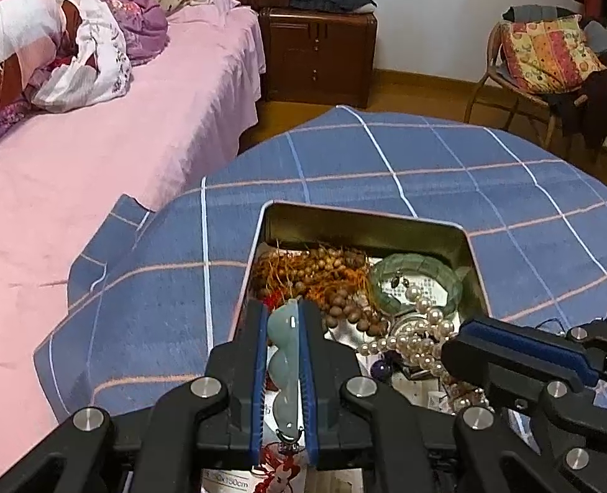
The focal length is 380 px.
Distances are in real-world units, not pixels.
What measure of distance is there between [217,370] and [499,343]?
100 mm

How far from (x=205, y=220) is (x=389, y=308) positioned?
15.9cm

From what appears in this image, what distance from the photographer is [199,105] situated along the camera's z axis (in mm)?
803

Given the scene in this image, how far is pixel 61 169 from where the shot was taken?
0.58m

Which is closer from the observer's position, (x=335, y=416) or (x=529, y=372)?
(x=335, y=416)

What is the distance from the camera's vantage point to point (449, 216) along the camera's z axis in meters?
0.34

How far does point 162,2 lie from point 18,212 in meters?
1.23

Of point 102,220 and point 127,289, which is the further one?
point 102,220

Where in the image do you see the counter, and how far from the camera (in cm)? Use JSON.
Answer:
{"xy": [553, 233], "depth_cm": 33.0}

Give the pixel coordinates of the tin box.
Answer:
[267, 233]

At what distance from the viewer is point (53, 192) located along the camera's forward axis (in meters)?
0.53

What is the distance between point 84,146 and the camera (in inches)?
25.08

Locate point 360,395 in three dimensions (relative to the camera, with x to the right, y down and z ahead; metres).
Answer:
(0.013, 0.033, 0.079)

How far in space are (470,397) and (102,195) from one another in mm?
562

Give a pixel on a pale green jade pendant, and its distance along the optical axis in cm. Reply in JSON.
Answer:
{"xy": [282, 359], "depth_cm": 11.6}

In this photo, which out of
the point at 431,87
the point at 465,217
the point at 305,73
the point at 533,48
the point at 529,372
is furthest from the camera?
the point at 431,87

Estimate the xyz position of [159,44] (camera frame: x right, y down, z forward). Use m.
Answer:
(-0.454, -0.642, 1.038)

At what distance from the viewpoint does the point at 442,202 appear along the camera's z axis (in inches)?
13.74

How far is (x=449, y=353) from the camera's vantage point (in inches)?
5.20

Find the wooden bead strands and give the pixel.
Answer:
(329, 276)

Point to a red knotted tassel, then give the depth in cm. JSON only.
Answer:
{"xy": [274, 475], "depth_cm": 16.9}

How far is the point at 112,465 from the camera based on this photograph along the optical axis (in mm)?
63
